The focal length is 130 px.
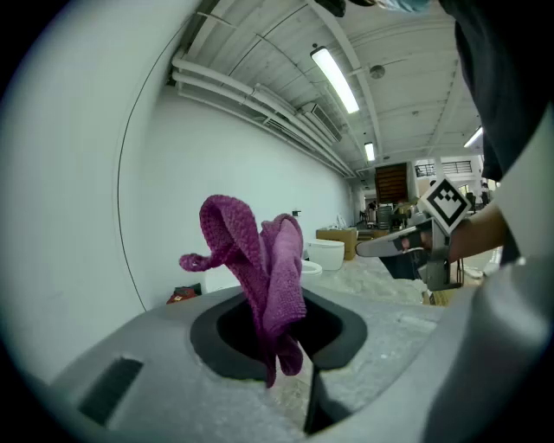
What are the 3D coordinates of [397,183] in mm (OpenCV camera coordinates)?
(4766, -1414, 4017)

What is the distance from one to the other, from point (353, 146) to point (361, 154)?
629 millimetres

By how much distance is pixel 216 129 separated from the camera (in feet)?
4.517

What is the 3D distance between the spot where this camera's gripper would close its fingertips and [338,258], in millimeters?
2378

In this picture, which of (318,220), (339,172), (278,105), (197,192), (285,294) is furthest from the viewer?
(339,172)

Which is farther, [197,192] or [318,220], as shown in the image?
[318,220]

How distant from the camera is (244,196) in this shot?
1681 mm

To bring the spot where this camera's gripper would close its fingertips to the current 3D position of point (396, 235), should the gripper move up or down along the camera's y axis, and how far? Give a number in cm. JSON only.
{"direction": "up", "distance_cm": 2.8}

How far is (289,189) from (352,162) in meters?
3.342

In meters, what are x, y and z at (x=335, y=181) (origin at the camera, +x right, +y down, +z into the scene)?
(1.952, -1.292, 4.116)

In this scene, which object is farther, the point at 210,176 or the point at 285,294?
the point at 210,176

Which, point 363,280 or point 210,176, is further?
point 363,280

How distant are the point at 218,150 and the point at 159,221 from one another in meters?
1.037

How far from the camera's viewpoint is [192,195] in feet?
3.968

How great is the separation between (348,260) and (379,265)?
0.648 meters

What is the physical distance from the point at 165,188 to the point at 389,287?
282.4 centimetres

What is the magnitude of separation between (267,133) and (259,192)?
3.578 feet

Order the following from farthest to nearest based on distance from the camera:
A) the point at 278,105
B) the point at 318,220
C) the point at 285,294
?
the point at 318,220 → the point at 278,105 → the point at 285,294

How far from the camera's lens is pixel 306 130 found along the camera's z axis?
205.6cm

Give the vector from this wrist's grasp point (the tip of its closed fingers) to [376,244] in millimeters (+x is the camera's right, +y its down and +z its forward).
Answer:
(152, -13, 72)

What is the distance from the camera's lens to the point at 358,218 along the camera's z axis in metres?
5.539

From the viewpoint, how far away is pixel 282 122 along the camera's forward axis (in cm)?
181.6

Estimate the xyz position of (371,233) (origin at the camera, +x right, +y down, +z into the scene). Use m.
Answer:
(3.038, 0.447, 3.682)

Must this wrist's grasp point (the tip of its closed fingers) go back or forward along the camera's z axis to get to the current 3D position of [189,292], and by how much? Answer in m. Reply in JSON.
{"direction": "forward", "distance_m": 0.793}

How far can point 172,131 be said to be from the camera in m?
1.003

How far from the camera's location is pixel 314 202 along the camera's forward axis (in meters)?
3.011

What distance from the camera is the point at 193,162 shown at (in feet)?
3.944
